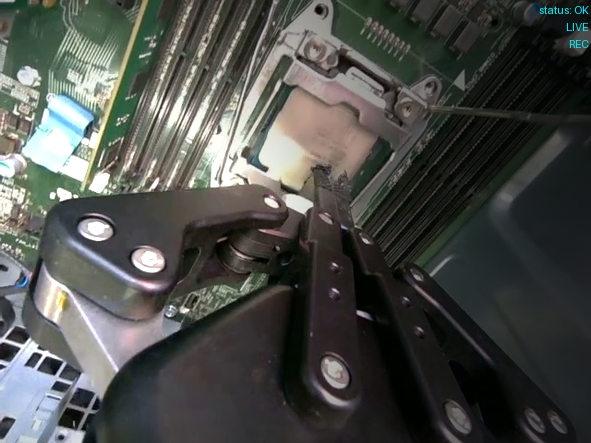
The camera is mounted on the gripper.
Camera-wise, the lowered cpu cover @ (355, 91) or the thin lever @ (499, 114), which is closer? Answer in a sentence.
Of the lowered cpu cover @ (355, 91) and the thin lever @ (499, 114), the camera is closer to the thin lever.
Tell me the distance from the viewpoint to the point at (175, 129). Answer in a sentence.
Measured from the camera, the point at (175, 129) is 162 mm away.
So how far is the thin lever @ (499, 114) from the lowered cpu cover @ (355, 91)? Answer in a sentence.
Taking depth into account, the thin lever @ (499, 114) and the lowered cpu cover @ (355, 91) are 55 mm apart.
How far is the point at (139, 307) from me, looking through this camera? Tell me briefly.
The point at (139, 307) sits 68 mm from the camera.
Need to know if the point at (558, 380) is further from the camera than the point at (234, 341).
Yep
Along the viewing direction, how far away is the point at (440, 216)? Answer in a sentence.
Along the camera's viewing axis, the point at (440, 216) is 188 mm out.
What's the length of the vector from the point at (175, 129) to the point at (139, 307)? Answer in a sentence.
Taking depth into account, the point at (175, 129) and the point at (139, 307) are 112 mm apart.
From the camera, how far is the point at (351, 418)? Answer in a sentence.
The range from the camera to the point at (351, 418) is 64 mm.
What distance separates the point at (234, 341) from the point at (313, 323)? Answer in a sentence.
The point at (234, 341) and the point at (313, 323) are 15 mm apart.
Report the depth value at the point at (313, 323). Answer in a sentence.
The distance from the camera to the point at (313, 323) comes out to 71 mm.
